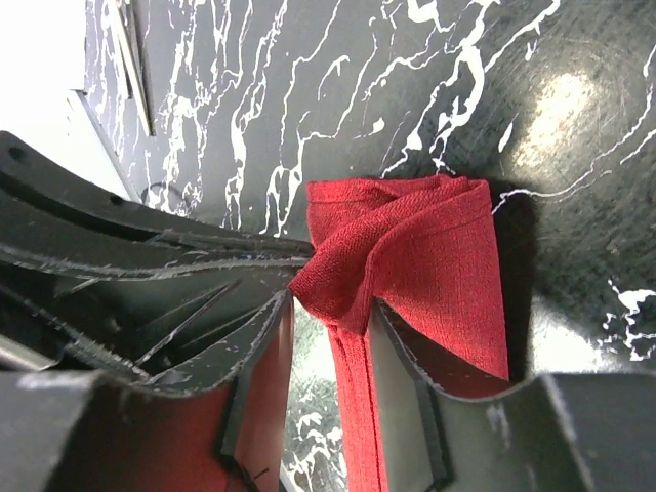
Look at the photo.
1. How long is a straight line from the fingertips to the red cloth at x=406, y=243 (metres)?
~0.037 metres.
